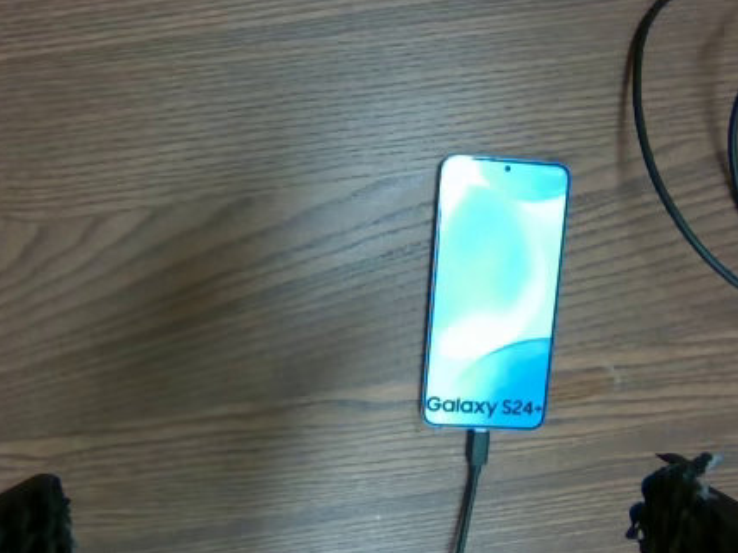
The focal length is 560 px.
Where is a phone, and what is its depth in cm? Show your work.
Location: (497, 290)
Endpoints: (484, 426), (506, 159)
Size in the image = sqrt((506 - 484)^2 + (426 - 159)^2) = 268 px
Physical size ≈ 15.7 cm
Depth = focal length * physical size / size in the image = 560 * 15.7 / 268 = 32.8 cm
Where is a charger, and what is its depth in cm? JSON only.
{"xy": [471, 488], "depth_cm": 34.6}
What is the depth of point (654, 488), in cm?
9.1
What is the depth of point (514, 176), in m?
0.32
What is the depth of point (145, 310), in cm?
32.2
